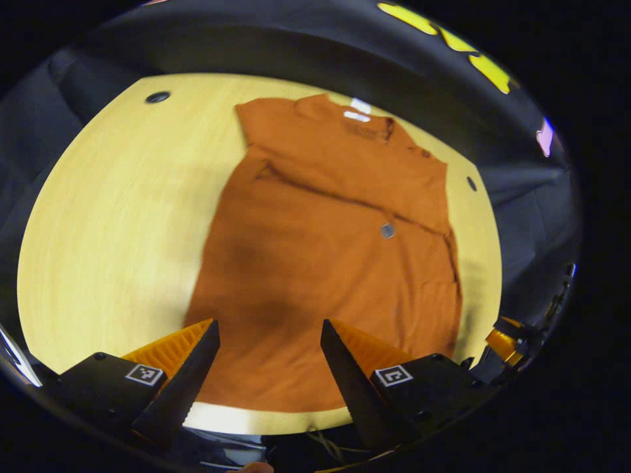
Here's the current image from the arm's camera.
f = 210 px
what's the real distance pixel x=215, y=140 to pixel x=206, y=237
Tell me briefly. Straight-line distance, pixel x=215, y=140 to pixel x=206, y=237: 0.167 m.
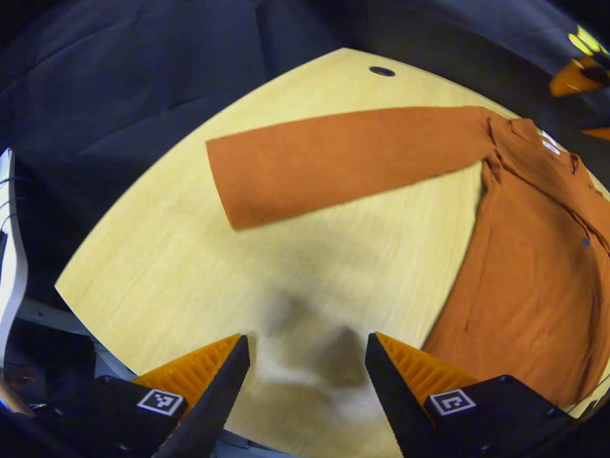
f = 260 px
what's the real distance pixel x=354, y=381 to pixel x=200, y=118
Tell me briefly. Straight-line distance, pixel x=354, y=381 to pixel x=200, y=118: 0.689 m.
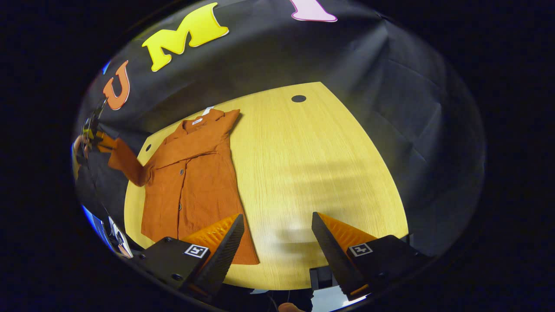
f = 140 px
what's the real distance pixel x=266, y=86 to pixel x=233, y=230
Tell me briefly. Straight-line distance, pixel x=266, y=86 to pixel x=233, y=230: 0.628 m.
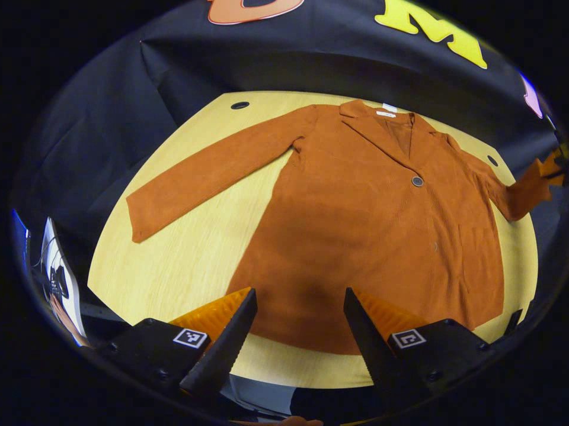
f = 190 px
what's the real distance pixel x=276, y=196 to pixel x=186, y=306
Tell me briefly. Straight-line distance, pixel x=276, y=196 to pixel x=186, y=306: 0.219 m.
